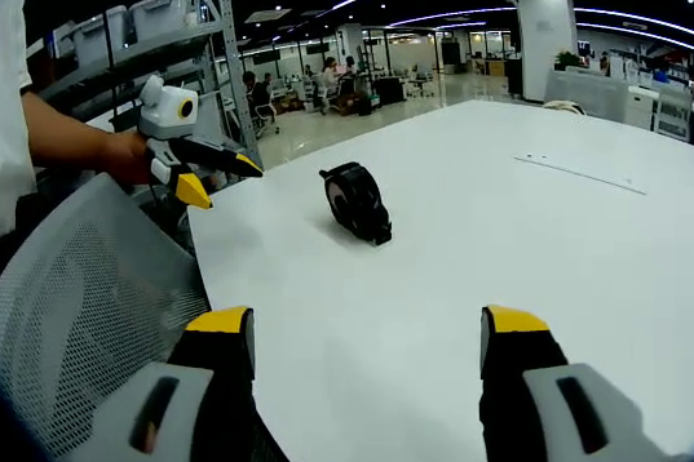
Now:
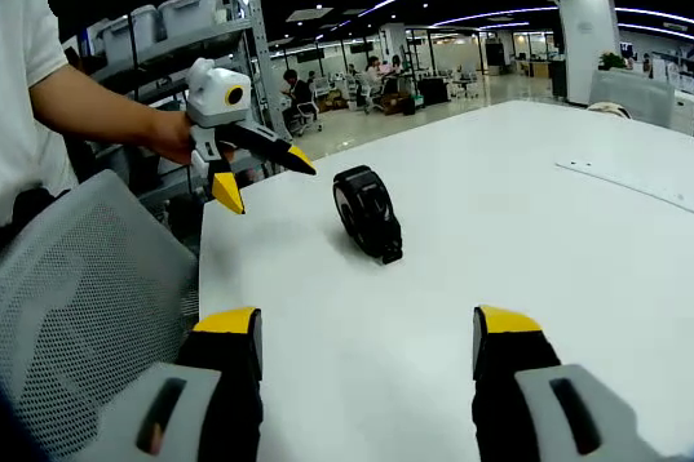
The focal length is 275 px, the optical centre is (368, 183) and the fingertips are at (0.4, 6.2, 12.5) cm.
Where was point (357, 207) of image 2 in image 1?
[352, 197]
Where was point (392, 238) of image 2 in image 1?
[381, 223]
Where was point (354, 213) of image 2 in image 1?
[349, 203]
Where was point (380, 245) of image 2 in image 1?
[372, 229]
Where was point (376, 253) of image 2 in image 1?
[369, 236]
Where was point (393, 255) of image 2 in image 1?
[384, 237]
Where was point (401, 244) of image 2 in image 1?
[390, 228]
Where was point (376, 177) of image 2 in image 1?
[366, 171]
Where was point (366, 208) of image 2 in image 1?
[359, 197]
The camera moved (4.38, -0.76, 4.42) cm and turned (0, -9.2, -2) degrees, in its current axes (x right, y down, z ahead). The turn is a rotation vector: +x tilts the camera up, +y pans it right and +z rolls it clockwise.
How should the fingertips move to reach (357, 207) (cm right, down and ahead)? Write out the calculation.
Same point in image 1: (352, 197)
Lens distortion: small
With the camera's turn undone = (352, 197) rotated by (0, 9.2, 2) degrees = (396, 197)
Disparity in x = 396 - 357 = 39 px
Pixels from centre = 396 - 368 = 28 px
Depth = (focal length * move right - pixels from centre * move ahead) / disparity = (275 * 4.38 - 28 * 4.42) / 39 = (1204.5 - 123.76) / 39 = 1080.74 / 39 = 27.7 cm
Right of the camera = (x - centre x) * depth / focal length = (357 - 368) * 27.7 / 275 = -1.1 cm
Down from the camera = (y - centre y) * depth / focal length = (207 - 183) * 27.7 / 275 = 2.4 cm
From the fingertips = (right, down, depth) - fingertips = (-1.1, 2.4, 27.7) - (0.4, 6.2, 12.5) = (-1.5, -3.8, 15.2) cm
If I closed now, would that point be between the fingertips? no
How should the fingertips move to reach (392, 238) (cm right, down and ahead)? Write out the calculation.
Same point in image 1: (381, 223)
Lens distortion: small
With the camera's turn undone = (381, 223) rotated by (0, 9.2, 2) degrees = (425, 225)
Disparity in x = 425 - 392 = 33 px
Pixels from centre = 425 - 368 = 57 px
Depth = (focal length * move right - pixels from centre * move ahead) / disparity = (275 * 4.38 - 57 * 4.42) / 33 = (1204.5 - 251.94) / 33 = 952.56 / 33 = 28.9 cm
Right of the camera = (x - centre x) * depth / focal length = (392 - 368) * 28.9 / 275 = 2.5 cm
Down from the camera = (y - centre y) * depth / focal length = (238 - 183) * 28.9 / 275 = 5.8 cm
From the fingertips = (right, down, depth) - fingertips = (2.5, 5.8, 28.9) - (0.4, 6.2, 12.5) = (2.1, -0.4, 16.4) cm
If I closed now, would that point be between the fingertips? no
